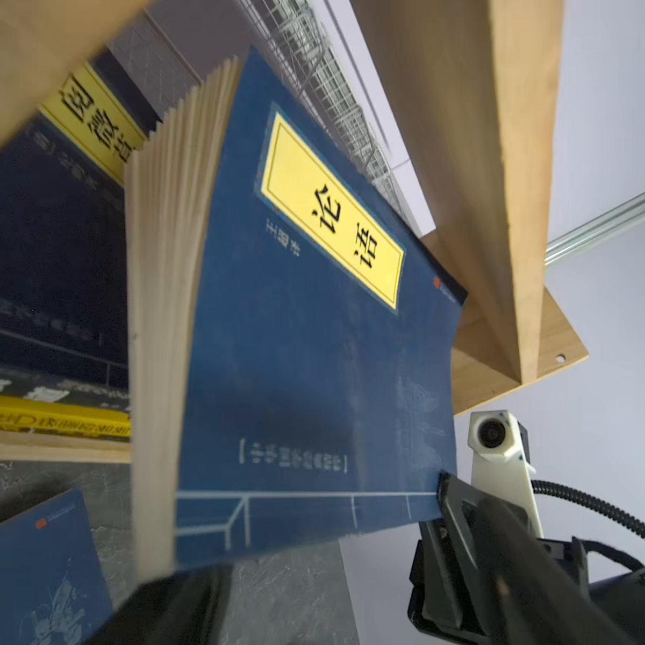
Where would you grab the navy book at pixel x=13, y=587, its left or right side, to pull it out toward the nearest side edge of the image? Left.
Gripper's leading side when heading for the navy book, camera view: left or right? Left.
